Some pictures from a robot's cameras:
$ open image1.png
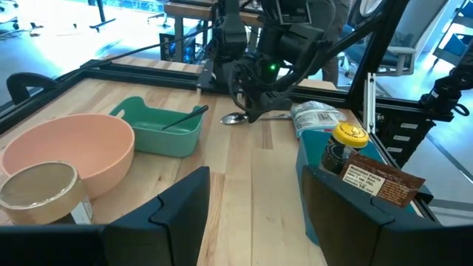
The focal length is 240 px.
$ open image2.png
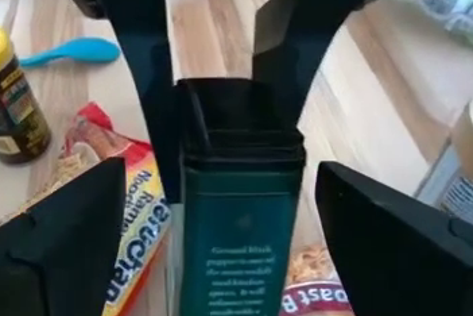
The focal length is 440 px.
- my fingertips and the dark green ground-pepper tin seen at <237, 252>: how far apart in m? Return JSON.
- {"result_m": 0.020}
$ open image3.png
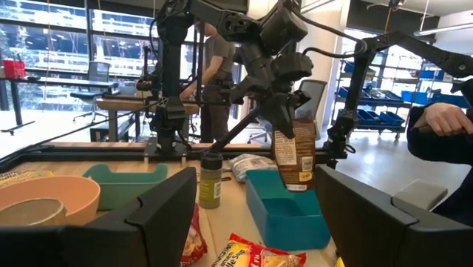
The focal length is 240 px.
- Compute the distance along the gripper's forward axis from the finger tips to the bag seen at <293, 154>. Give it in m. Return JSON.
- {"result_m": 0.283}
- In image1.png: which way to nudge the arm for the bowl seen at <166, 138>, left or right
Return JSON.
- {"result": "left"}
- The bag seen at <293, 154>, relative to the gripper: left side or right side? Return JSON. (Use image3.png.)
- {"result": "right"}
